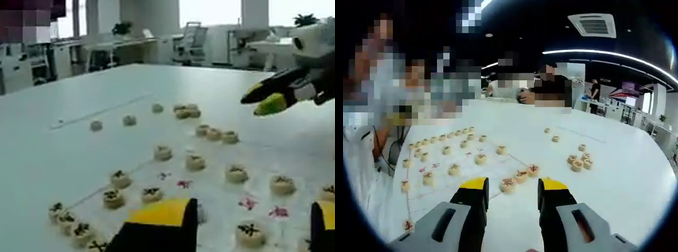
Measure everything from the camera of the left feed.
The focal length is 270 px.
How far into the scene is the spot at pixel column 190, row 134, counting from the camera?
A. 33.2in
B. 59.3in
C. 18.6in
C
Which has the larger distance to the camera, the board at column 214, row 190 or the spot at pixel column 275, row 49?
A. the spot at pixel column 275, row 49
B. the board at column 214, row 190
A
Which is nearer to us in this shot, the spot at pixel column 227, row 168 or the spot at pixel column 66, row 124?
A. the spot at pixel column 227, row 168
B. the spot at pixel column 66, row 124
A
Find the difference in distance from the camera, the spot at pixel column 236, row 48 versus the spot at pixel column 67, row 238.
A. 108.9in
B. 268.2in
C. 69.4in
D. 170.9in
D
